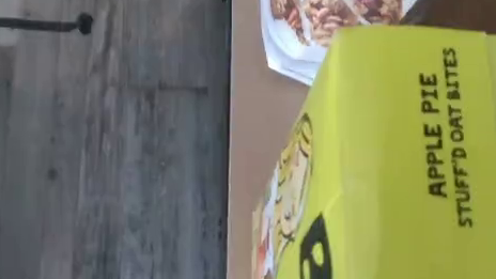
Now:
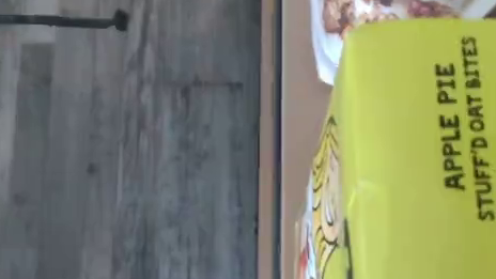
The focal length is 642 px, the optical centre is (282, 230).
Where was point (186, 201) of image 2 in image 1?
[150, 206]
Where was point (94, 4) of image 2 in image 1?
[58, 7]
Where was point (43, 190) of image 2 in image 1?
[1, 194]
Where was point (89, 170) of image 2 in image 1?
[49, 174]
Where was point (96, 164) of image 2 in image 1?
[57, 167]
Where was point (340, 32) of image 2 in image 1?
[287, 17]
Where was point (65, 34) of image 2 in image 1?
[27, 37]
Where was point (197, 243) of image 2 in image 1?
[160, 248]
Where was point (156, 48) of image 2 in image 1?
[120, 52]
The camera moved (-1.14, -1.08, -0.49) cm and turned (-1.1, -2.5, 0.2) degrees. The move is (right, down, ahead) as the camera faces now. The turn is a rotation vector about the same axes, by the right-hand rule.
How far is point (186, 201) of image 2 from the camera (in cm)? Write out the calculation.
Same point in image 1: (150, 206)
Lens distortion: small
With the camera's turn undone = (150, 206) rotated by (1.1, 2.5, -0.2) degrees = (179, 194)
Shift in x = 179 − 186 = -7 px, too small to triangulate
Estimated depth ≈ 103.6 cm
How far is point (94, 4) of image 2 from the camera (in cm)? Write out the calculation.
Same point in image 1: (58, 7)
Lens distortion: small
With the camera's turn undone = (58, 7) rotated by (1.1, 2.5, -0.2) degrees = (87, -3)
Shift in x = 87 − 94 = -7 px, too small to triangulate
Estimated depth ≈ 111.7 cm
